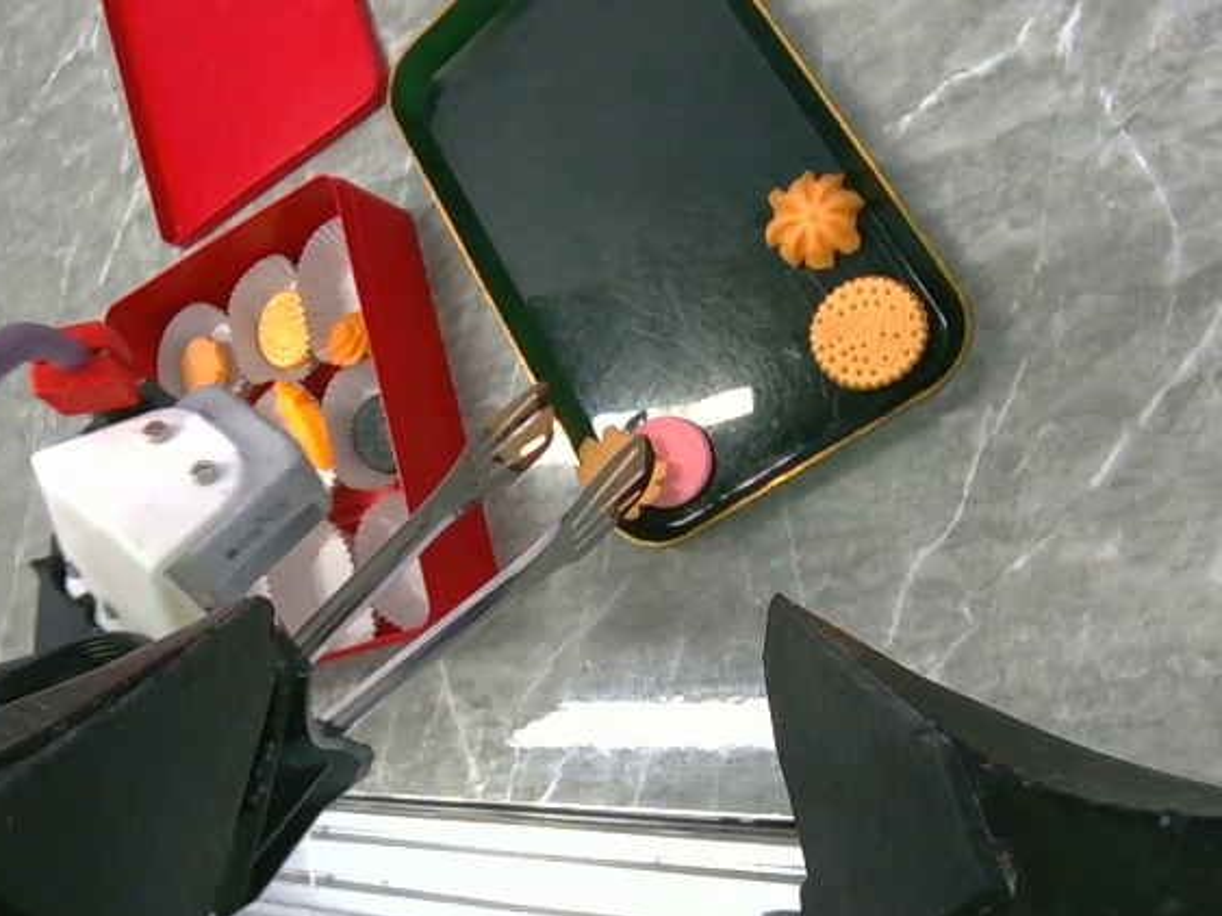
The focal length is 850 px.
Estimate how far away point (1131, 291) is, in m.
0.333
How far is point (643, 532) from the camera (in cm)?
40.9
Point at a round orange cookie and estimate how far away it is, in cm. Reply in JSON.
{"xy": [871, 320], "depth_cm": 36.3}
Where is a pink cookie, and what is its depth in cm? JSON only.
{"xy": [680, 443], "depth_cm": 40.7}
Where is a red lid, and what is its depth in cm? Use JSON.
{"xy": [239, 87], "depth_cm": 55.9}
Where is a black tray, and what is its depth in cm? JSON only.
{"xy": [602, 142], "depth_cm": 43.6}
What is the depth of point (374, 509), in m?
0.479
